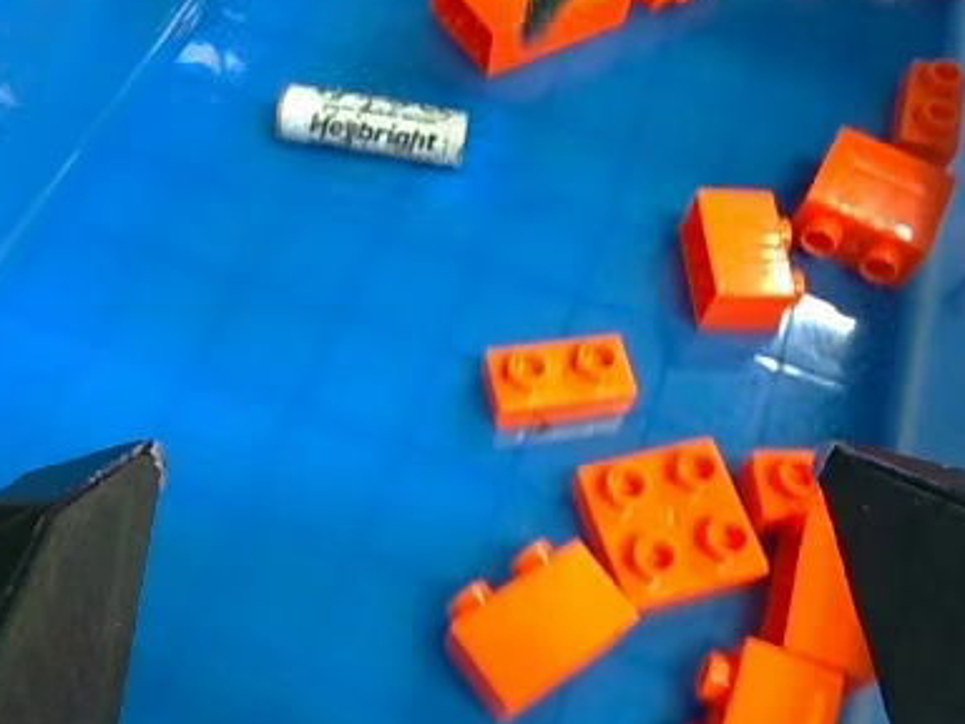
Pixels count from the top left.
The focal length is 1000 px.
Measure the width of the small studded plastic blocks from the image.
=> 2.8 centimetres
Of the small studded plastic blocks and the slim cylindrical battery, which has the smaller depth?
=> The small studded plastic blocks
How far is the small studded plastic blocks from the slim cylindrical battery?
=> 11.1 centimetres
